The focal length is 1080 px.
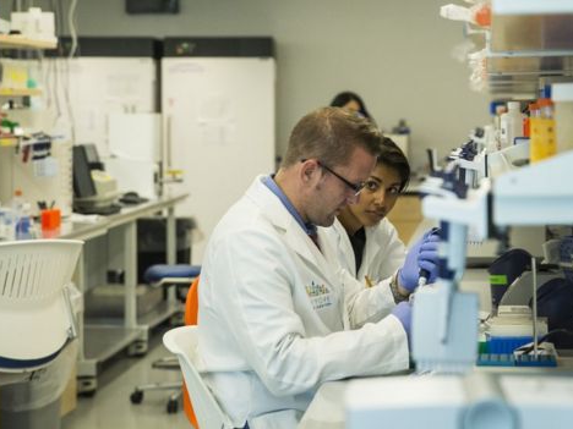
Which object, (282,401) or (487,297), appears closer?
(282,401)

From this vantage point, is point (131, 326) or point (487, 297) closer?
point (487, 297)

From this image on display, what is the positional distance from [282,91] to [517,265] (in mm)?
5947

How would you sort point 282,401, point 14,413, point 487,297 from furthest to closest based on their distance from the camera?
1. point 14,413
2. point 487,297
3. point 282,401

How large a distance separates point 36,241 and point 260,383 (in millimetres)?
1479

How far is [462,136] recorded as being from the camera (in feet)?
28.6

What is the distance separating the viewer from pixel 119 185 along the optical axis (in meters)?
6.80

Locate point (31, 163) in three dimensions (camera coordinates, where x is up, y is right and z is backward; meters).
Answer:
(0.26, -1.29, -5.43)

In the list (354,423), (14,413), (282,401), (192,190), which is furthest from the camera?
(192,190)

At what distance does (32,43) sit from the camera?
17.8 feet

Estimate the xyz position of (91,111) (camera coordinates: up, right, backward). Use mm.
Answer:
(798, -1514, -8376)

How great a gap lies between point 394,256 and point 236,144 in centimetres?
463

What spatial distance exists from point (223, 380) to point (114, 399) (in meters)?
2.92

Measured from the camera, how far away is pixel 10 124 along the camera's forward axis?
5.19 m

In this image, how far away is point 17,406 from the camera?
4324mm

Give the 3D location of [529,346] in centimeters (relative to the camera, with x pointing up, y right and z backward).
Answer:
(-29, 53, -237)

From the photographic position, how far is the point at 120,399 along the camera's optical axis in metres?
5.25

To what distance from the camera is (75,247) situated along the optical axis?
12.7 ft

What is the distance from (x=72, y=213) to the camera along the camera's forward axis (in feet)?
18.8

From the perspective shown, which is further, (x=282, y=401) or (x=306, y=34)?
(x=306, y=34)

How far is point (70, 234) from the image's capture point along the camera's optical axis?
16.2 ft

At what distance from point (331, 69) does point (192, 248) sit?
186 centimetres

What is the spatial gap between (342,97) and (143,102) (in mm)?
1862
